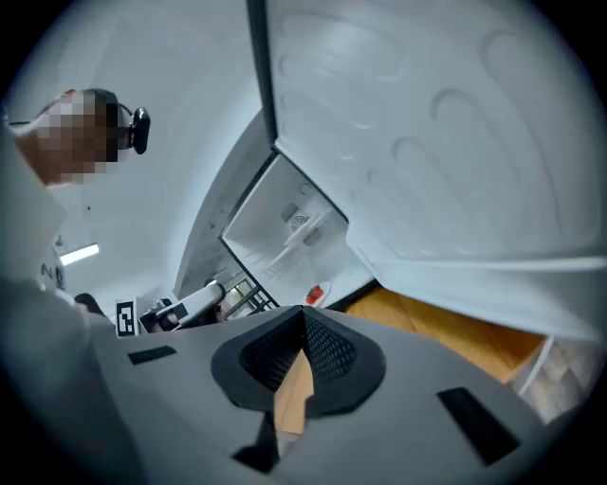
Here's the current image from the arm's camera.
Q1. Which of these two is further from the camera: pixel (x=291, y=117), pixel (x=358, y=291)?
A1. pixel (x=358, y=291)

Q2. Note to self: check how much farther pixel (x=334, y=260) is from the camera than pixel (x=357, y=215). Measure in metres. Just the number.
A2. 0.344

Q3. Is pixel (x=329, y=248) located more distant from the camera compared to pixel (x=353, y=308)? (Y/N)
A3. Y

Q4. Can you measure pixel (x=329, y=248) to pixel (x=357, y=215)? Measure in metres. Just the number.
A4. 0.350

